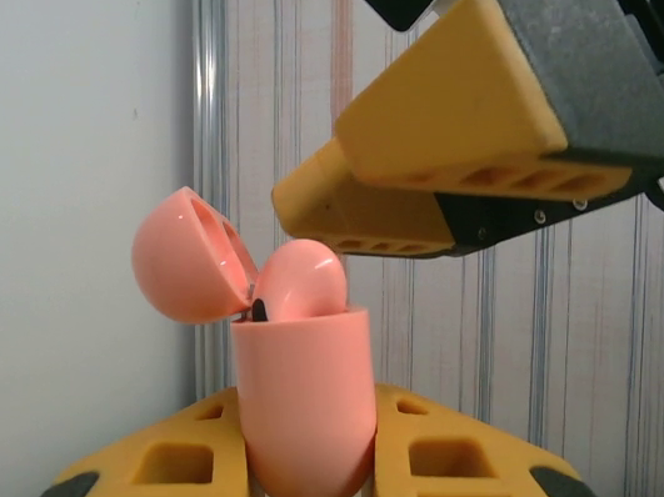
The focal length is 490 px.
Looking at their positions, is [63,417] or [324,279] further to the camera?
[63,417]

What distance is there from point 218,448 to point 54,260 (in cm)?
69.6

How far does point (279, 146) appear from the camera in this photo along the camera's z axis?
0.823m

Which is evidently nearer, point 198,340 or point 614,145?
point 614,145

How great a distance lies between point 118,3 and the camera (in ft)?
2.382

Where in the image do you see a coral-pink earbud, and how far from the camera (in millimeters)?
[304,277], 76 millimeters

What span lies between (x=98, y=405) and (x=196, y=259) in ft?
2.632

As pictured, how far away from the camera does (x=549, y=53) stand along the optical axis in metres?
0.090

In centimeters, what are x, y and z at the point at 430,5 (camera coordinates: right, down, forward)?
(3.5, -8.7, 17.2)

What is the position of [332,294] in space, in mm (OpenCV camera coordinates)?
(0, 7, 78)

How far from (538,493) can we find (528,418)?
0.720m

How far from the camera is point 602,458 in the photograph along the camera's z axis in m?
0.673

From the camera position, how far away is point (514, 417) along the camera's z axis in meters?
0.712

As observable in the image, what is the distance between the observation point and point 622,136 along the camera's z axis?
3.64 inches

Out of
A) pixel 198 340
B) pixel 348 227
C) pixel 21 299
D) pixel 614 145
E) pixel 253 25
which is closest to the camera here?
pixel 614 145

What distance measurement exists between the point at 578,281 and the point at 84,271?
70.0cm

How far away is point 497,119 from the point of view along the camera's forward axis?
8.8 centimetres

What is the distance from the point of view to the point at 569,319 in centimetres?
67.6

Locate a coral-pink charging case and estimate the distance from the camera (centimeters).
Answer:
[304,405], 7.0 centimeters
